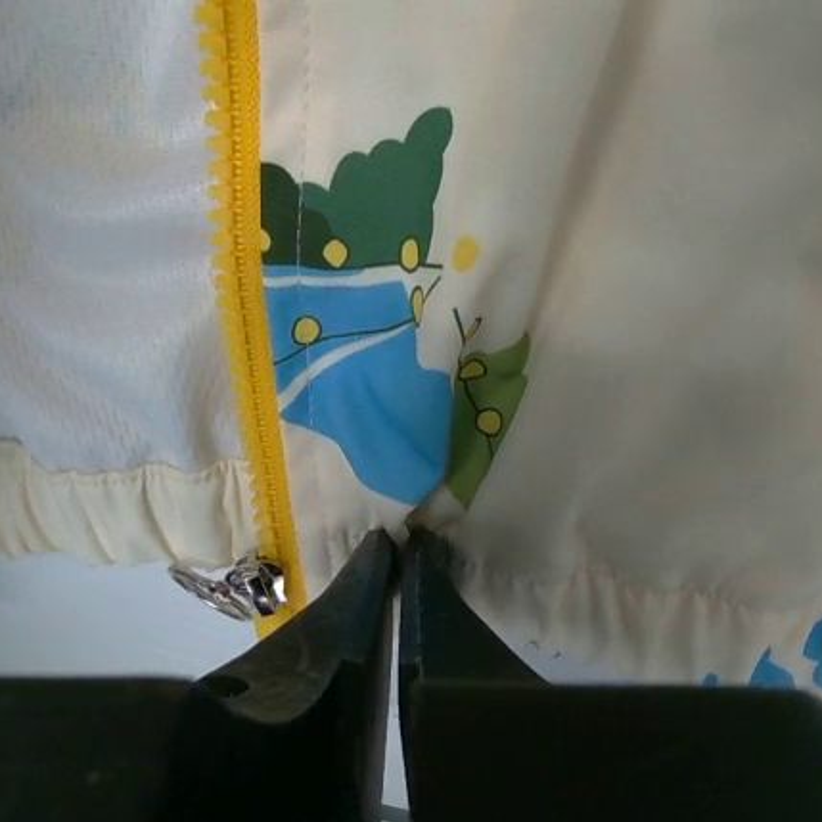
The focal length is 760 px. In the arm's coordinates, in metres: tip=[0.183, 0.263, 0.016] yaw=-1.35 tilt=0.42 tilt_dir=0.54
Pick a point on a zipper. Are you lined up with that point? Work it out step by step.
Zipper: pixel (240, 288)
Where the gripper would land: (401, 550)
Error right in the image ≈ -0.025 m
Error up in the image ≈ 0.054 m
Image right, in the arm's axes = (cos(yaw), sin(yaw)) = (cos(-1.35), sin(-1.35)) = (0.219, -0.976)
Image up, in the arm's axes = (-sin(yaw), cos(yaw)) = (0.976, 0.219)
Move = error right * image right + error up * image up = -0.025 * (0.219, -0.976) + 0.054 * (0.976, 0.219) = (0.047, 0.036) m
Target = tip + move = (0.183, 0.263) + (0.047, 0.036) = (0.230, 0.299) m
Length of the move = sqrt(0.047^2 + 0.036^2) = 0.059 m
Lined up (within 0.02 m)? 0.059 >= 0.02, so no
